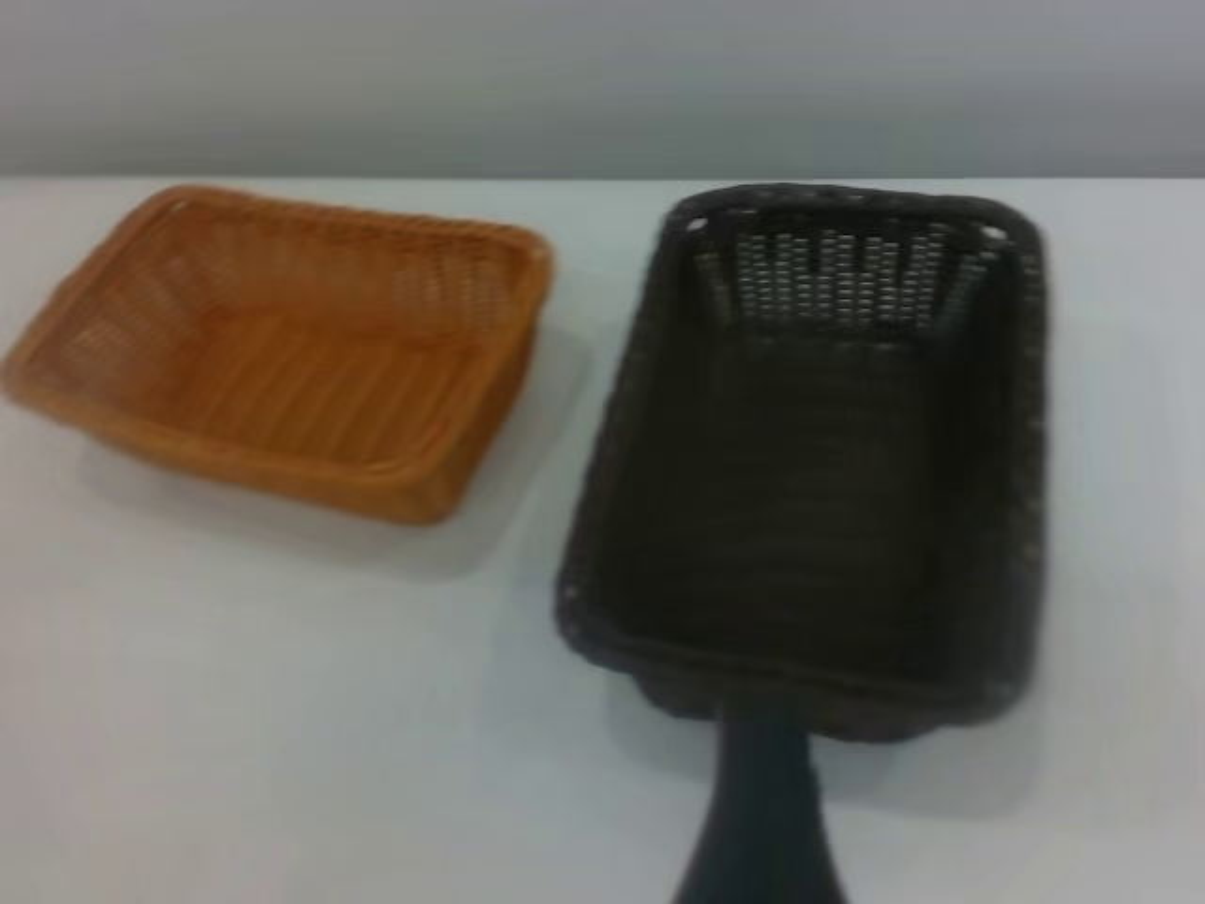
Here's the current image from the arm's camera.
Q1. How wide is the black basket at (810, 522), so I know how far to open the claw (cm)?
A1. 18.9 cm

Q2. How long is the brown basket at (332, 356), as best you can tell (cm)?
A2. 26.8 cm

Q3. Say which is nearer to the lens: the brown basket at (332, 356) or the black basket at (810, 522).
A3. the black basket

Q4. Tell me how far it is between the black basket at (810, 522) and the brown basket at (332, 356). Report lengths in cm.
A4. 31.8 cm

